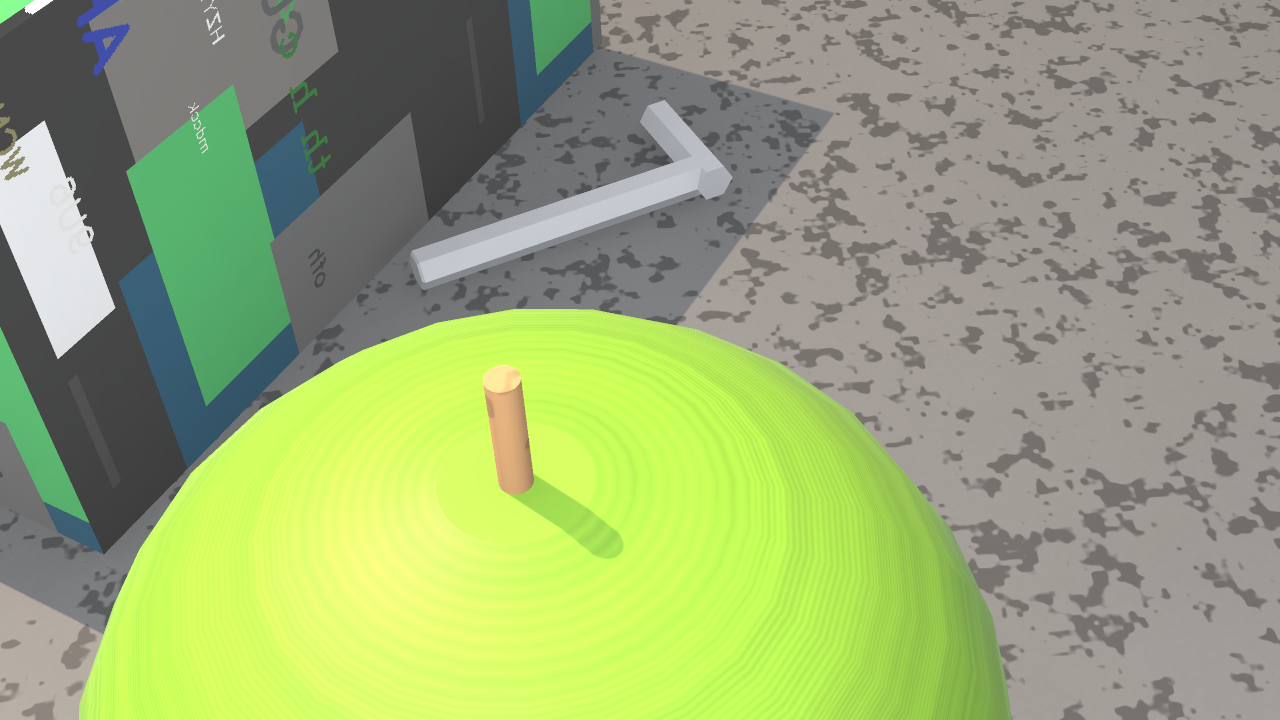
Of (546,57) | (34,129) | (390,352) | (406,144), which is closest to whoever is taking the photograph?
(390,352)

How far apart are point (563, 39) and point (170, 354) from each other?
9.7cm

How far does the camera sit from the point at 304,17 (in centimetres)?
19.6

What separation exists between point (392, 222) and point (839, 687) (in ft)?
0.471

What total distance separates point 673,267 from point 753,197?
0.021m

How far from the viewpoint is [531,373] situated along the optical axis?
116 millimetres

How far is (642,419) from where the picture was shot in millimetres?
112

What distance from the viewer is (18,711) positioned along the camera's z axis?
0.179 metres

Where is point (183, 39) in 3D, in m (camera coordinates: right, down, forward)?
(-0.053, -0.037, 0.177)

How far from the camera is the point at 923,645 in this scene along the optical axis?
0.109 metres

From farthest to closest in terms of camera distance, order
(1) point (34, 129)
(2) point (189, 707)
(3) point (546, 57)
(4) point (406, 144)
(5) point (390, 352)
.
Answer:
(3) point (546, 57) → (4) point (406, 144) → (1) point (34, 129) → (5) point (390, 352) → (2) point (189, 707)

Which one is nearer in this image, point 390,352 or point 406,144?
point 390,352

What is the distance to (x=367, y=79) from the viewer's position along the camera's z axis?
212 mm

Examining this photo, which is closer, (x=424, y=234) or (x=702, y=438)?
(x=702, y=438)

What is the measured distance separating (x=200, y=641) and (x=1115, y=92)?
199mm

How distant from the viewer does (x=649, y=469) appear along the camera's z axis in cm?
10.8

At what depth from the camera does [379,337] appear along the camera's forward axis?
0.222 meters

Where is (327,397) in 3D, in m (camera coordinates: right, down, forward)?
(-0.024, 0.003, 0.119)

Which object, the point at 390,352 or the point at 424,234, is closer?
the point at 390,352

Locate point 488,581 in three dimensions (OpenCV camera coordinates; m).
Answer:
(-0.010, 0.015, 0.101)

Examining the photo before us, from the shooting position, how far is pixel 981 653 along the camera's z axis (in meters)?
0.117
